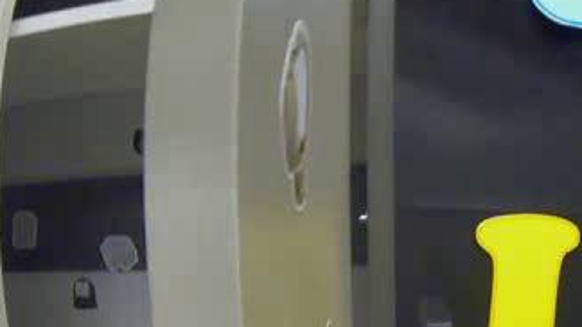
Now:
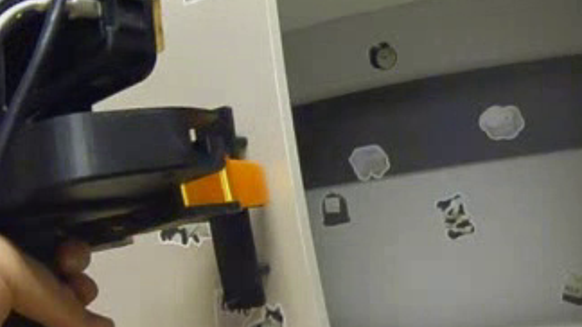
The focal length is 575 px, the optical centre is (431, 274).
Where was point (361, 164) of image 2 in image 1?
[111, 254]
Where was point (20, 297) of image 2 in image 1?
moved
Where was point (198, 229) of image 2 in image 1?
out of view
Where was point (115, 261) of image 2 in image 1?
out of view
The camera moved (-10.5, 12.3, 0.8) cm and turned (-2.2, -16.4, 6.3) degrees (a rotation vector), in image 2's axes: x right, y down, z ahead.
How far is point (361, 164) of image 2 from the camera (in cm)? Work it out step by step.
Same point in image 1: (111, 254)
Lens distortion: too large to triangulate
Depth by eye ≈ 66.1 cm
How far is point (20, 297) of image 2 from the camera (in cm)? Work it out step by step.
Same point in image 1: it moved, so can't triangulate
Depth by eye ≈ 16.7 cm
